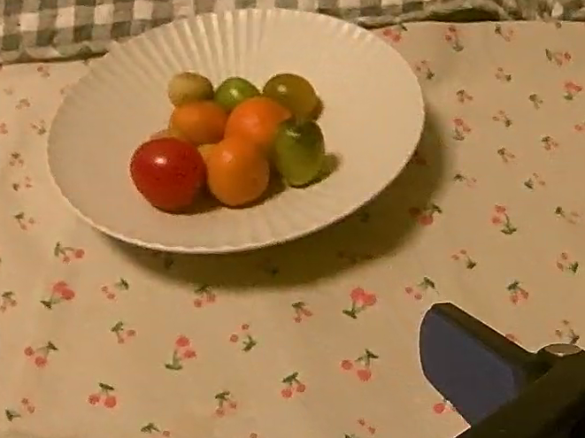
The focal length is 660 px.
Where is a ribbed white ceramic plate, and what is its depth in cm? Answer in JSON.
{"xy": [350, 90], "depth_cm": 39.0}
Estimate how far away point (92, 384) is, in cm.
29.3
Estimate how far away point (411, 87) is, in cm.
35.9
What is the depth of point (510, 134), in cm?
37.5
